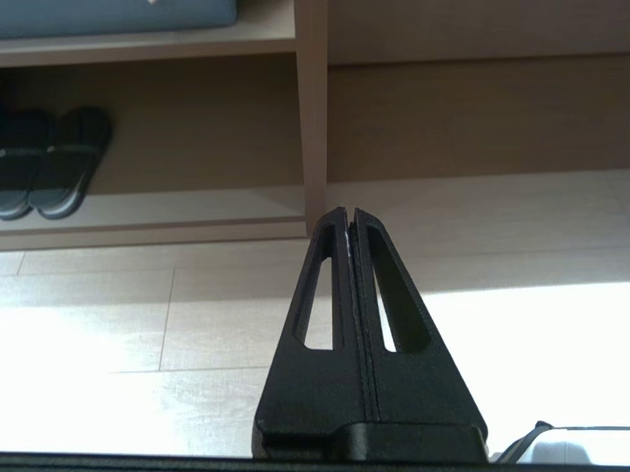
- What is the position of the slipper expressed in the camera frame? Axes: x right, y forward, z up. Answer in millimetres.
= (-471, 831, 158)
